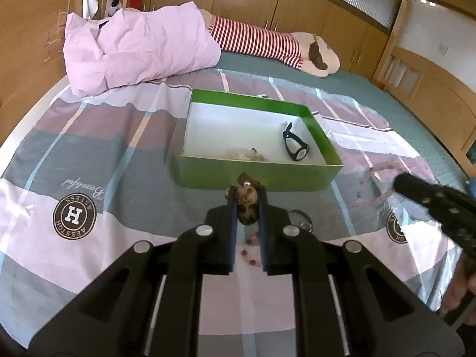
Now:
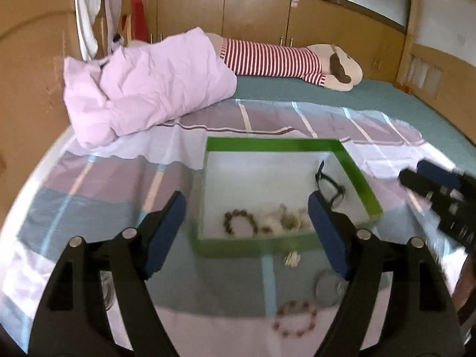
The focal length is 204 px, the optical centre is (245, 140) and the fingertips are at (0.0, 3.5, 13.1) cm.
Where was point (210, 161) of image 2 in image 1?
[193, 109]
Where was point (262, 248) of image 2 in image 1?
[234, 180]
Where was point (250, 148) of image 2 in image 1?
[229, 103]
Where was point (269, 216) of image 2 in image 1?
[241, 156]
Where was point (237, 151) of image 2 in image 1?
[217, 104]
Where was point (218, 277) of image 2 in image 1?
[193, 204]
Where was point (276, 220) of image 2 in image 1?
[248, 158]
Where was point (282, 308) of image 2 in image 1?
[250, 237]
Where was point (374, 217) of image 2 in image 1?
[334, 167]
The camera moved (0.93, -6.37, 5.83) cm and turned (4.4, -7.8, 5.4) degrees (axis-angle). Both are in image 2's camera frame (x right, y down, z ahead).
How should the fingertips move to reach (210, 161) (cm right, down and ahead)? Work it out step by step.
Match in image 1: (193, 109)
Lens distortion: small
With the camera's turn undone = (193, 109) rotated by (-4.4, 7.8, -5.4) degrees = (220, 129)
Shift in y = 129 - 161 = -32 px
Pixels from centre = 129 - 140 = -11 px
Depth = (focal length × move down - pixels from centre × move ahead) / shift = (204 × (-6.37) - (-11) × 5.83) / (-32) = (-1299.48 - (-64.13)) / (-32) = -1235.35 / (-32) = 38.6 cm
Right of the camera ≈ -6.8 cm
Down from the camera ≈ 4.1 cm
Offset = (right, down, depth) - fingertips = (-6.8, 4.1, 38.6) - (0.0, 3.5, 13.1) = (-6.8, 0.6, 25.5) cm
Between the fingers? no
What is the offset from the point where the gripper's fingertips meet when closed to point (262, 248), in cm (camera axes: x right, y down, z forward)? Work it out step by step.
Match in image 1: (234, 180)
Lens distortion: too large to triangulate
Estimated depth ≈ 24.0 cm
Right of the camera ≈ 2.2 cm
Down from the camera ≈ 14.2 cm
Offset = (right, down, depth) - fingertips = (2.2, 14.2, 24.0) - (0.0, 3.5, 13.1) = (2.2, 10.7, 10.9) cm
Between the fingers? no
